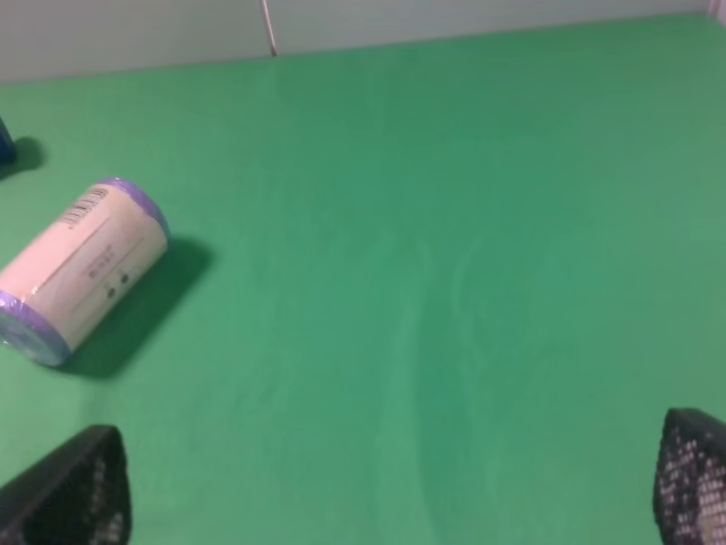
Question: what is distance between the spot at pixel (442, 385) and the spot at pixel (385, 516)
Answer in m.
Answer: approx. 0.083 meters

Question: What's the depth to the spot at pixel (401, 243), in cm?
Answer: approx. 47.9 centimeters

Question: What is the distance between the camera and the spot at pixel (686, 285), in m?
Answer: approx. 0.440 meters

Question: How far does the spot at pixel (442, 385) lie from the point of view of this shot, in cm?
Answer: approx. 40.2 centimeters

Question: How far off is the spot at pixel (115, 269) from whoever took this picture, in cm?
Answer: approx. 42.7 centimeters

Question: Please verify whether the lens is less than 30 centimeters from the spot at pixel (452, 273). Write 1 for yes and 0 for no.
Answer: 0

